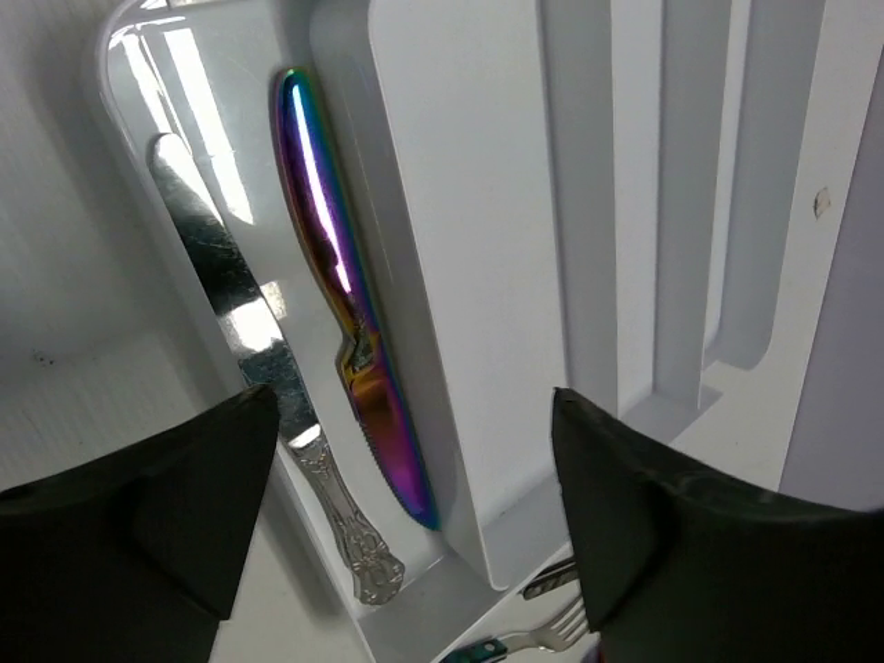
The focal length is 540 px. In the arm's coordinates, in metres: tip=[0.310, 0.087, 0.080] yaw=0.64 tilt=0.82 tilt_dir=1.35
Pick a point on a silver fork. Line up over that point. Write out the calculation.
Silver fork: pixel (560, 634)
Going straight down, the gripper lands at: (305, 330)
Offset right in the picture ≈ 0.185 m
Offset up in the picture ≈ -0.299 m
Picture right, in the arm's axes = (cos(yaw), sin(yaw)) = (cos(0.64), sin(0.64)) = (0.802, 0.597)
Picture up, in the arm's axes = (-sin(yaw), cos(yaw)) = (-0.597, 0.802)
Move = offset right × picture right + offset up × picture up = 0.185 × (0.802, 0.597) + (-0.299) × (-0.597, 0.802) = (0.327, -0.129) m
New position = tip + move = (0.310, 0.087) + (0.327, -0.129) = (0.637, -0.042) m
Length of the move = √(0.327² + (-0.129)²) = 0.352 m
Already lined up (within 0.02 m)? 0.352 ≥ 0.02, so no
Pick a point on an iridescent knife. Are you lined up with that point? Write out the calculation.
Iridescent knife: pixel (311, 176)
Going straight down, the gripper lands at: (305, 330)
Offset right in the picture ≈ 0.005 m
Offset up in the picture ≈ 0.054 m
Picture right, in the arm's axes = (cos(yaw), sin(yaw)) = (cos(0.64), sin(0.64)) = (0.802, 0.597)
Picture up, in the arm's axes = (-sin(yaw), cos(yaw)) = (-0.597, 0.802)
Move = offset right × picture right + offset up × picture up = 0.005 × (0.802, 0.597) + 0.054 × (-0.597, 0.802) = (-0.028, 0.046) m
New position = tip + move = (0.310, 0.087) + (-0.028, 0.046) = (0.282, 0.133) m
Length of the move = √((-0.028)² + 0.046²) = 0.054 m
Lined up (within 0.02 m)? 0.054 ≥ 0.02, so no
